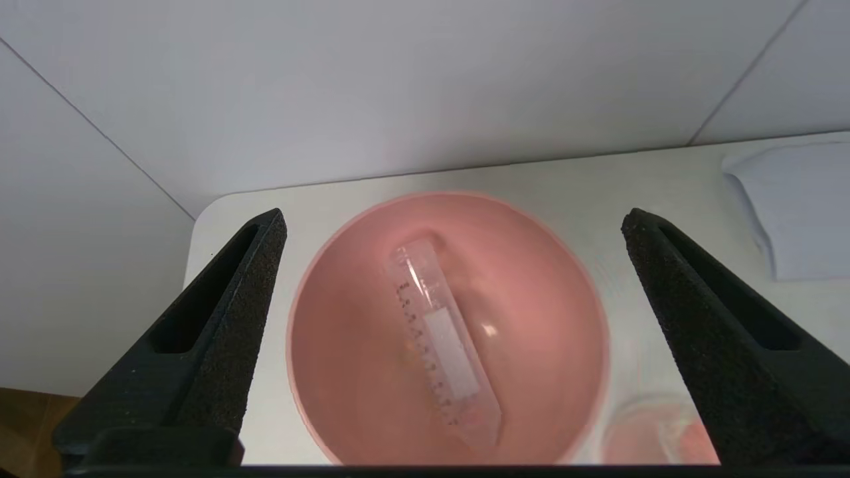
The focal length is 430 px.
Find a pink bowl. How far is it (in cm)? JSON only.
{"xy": [520, 286], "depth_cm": 24.9}
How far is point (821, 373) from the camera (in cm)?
6.7
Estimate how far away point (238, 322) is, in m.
0.087
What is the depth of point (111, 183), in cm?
28.2
